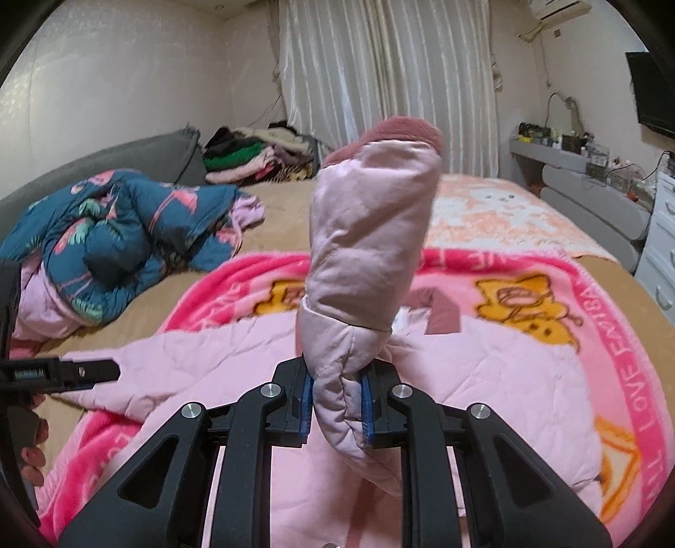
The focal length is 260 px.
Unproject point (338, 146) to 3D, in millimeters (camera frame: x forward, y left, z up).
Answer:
(2386, -22, 1328)

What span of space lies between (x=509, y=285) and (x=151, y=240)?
93.3cm

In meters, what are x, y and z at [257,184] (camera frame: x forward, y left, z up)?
(1.770, 0.577, 0.690)

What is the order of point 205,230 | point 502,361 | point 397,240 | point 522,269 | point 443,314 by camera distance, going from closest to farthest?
point 397,240, point 502,361, point 443,314, point 522,269, point 205,230

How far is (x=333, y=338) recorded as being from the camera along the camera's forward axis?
0.087 metres

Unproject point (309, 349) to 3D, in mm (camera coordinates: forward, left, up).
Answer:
(92, 10, -26)

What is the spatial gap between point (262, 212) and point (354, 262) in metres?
0.963

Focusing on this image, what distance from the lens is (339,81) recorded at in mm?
1982

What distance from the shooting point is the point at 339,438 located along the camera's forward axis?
84 millimetres

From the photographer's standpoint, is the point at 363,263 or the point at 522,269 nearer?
the point at 363,263

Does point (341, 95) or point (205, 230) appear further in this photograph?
point (341, 95)

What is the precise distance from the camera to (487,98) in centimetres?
172.7

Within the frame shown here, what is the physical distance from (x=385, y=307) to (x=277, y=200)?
4.131ft

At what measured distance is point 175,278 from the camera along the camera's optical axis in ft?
2.197

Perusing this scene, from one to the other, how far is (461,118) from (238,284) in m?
2.544

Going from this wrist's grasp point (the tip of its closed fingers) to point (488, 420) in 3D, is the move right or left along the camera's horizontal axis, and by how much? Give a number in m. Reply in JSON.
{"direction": "right", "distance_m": 0.043}

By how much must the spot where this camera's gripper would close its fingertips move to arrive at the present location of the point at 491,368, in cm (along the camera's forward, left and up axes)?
(12.4, -18.4, -7.2)

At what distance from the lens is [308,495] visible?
17.3 centimetres

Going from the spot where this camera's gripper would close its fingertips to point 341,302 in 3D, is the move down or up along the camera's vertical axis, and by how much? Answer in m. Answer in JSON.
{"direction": "up", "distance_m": 0.028}

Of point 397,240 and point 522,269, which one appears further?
point 522,269

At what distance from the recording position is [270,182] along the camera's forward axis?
1692 millimetres

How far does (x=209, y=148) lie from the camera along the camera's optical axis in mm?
1758

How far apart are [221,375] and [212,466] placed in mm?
285

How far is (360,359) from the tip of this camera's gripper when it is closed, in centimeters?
4.4

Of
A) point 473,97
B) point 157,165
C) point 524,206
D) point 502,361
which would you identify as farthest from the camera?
point 473,97

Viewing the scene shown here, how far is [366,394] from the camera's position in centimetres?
7.8

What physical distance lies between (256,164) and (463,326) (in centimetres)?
183.8
